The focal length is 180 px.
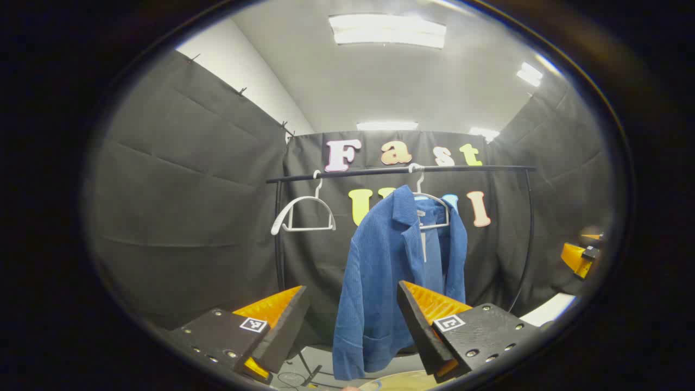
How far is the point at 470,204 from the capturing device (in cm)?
104.7

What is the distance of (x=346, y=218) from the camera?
3.764 ft

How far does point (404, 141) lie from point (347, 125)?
82.24 inches

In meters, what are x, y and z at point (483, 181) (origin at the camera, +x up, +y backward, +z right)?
(0.152, -1.099, 1.110)

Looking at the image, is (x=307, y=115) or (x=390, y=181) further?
(x=307, y=115)

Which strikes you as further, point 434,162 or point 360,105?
point 360,105

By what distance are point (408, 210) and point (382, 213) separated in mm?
57

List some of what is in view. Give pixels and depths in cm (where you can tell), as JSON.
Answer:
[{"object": "white hanger", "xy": [431, 209]}, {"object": "blue corduroy jacket", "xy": [380, 282], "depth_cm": 30.7}, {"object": "black clothes rail", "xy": [402, 170], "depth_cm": 46.6}]

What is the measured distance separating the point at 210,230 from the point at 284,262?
56.6 centimetres

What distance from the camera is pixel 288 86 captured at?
1.813 m

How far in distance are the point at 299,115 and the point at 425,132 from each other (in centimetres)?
198.9

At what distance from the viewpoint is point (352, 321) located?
0.247 m

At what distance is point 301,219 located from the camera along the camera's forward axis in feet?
3.733

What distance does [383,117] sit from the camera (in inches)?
108.16

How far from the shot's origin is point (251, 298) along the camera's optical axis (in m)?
0.692

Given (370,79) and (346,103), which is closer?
(370,79)

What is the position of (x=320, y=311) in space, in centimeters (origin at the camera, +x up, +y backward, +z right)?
(-82.9, -87.7, -17.5)

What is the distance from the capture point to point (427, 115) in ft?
8.275
